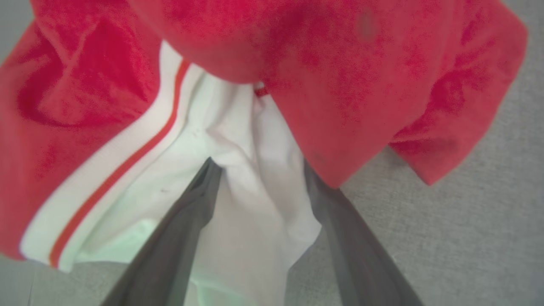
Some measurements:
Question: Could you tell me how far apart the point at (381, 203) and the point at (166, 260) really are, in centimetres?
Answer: Approx. 10.6 cm.

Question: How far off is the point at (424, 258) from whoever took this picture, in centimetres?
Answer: Approx. 11.0 cm.

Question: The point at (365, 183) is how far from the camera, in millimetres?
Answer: Approx. 115 mm.

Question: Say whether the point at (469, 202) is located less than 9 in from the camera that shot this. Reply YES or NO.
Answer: YES.

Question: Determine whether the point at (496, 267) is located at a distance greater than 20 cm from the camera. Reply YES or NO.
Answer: NO.

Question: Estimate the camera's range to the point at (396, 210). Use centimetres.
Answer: Approx. 11.3 cm.

